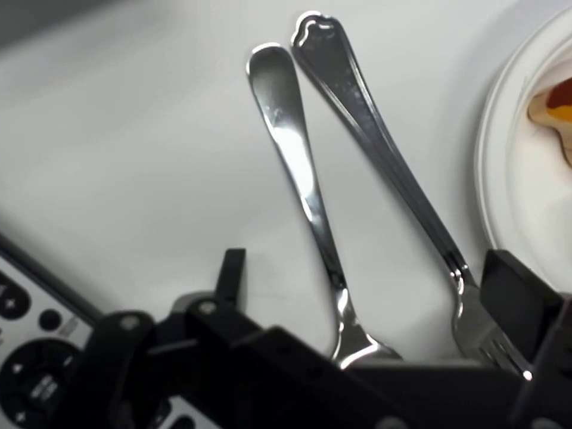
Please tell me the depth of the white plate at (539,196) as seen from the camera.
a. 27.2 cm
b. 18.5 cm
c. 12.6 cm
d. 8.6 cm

b

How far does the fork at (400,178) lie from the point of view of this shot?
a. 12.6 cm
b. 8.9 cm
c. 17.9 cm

c

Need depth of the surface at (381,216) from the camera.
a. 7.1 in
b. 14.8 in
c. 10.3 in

a

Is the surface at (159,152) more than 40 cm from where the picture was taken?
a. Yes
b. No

b

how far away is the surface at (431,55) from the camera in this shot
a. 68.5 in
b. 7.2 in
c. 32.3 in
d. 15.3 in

b

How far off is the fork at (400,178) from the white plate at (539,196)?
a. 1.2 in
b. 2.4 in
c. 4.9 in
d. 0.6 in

b

